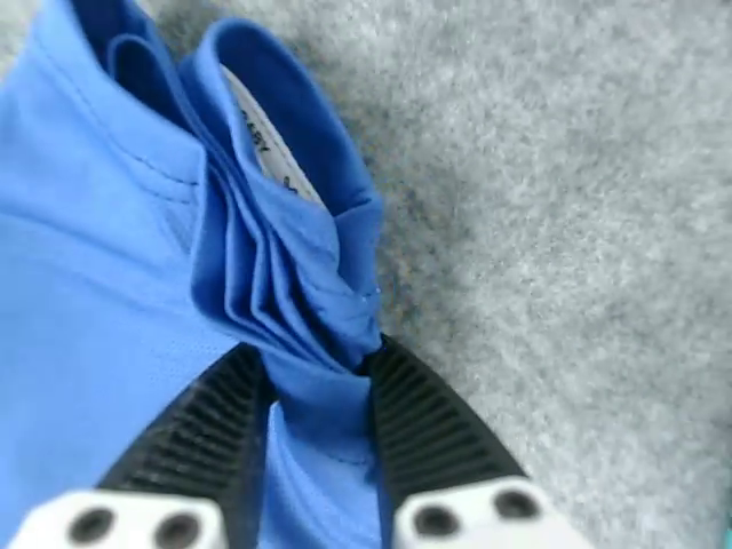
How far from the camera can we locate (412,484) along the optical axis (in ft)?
0.274

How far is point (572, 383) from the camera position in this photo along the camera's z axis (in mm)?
139

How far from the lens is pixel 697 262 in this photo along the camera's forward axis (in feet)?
0.408

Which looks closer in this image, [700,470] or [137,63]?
[137,63]

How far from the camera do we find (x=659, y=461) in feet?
0.466

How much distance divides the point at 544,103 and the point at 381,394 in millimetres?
75

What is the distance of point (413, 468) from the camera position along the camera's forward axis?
87 mm

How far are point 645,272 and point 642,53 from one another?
0.166 ft

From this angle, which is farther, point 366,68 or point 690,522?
point 690,522

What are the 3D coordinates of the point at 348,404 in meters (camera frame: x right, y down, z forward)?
(-0.002, 0.030, 0.114)

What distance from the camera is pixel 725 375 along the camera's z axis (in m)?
0.132

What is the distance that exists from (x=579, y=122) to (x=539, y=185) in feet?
0.053

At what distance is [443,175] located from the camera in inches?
5.04

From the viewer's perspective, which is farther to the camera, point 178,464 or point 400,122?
point 400,122

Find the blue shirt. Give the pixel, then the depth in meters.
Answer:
[126, 229], 0.127 meters

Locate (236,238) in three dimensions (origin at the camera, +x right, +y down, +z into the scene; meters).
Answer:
(-0.027, -0.006, 0.116)

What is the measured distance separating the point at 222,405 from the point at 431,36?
0.092m

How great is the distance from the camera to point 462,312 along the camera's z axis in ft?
0.454
